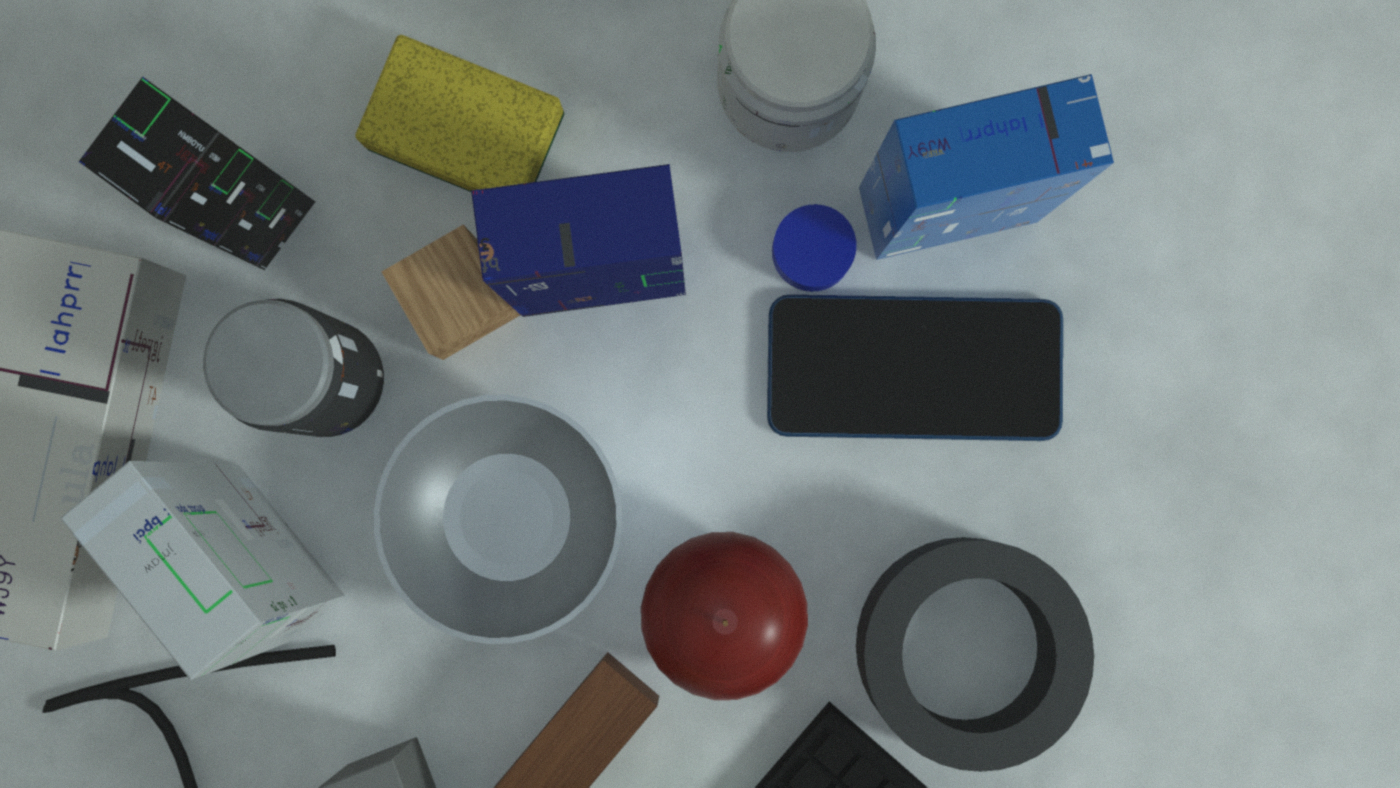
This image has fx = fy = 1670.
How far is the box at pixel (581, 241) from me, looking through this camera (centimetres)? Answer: 71.9 centimeters
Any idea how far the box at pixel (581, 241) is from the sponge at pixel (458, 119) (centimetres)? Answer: 17.2 centimeters
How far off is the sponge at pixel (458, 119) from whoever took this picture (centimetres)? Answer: 85.5 centimeters
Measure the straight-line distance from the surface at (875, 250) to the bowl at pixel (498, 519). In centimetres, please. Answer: 24.2 centimeters
